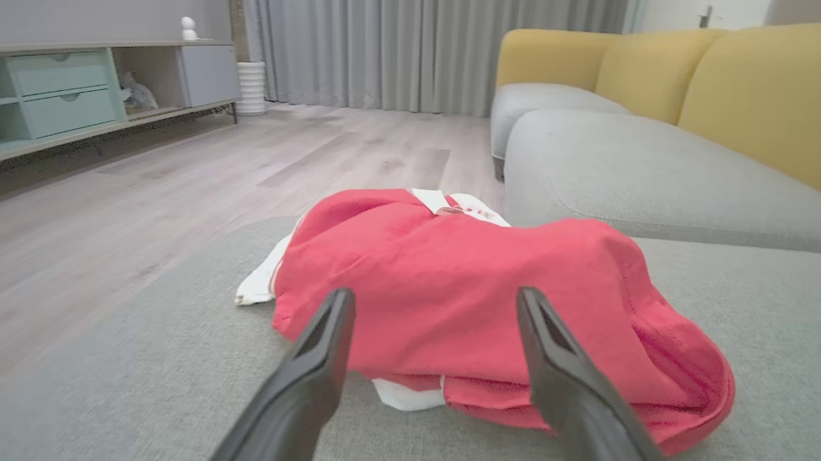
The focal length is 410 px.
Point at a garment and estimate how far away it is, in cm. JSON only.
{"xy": [475, 299], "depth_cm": 19.1}
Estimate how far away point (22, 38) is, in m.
1.608
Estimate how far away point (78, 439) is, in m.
0.202
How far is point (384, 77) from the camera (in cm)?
344.1
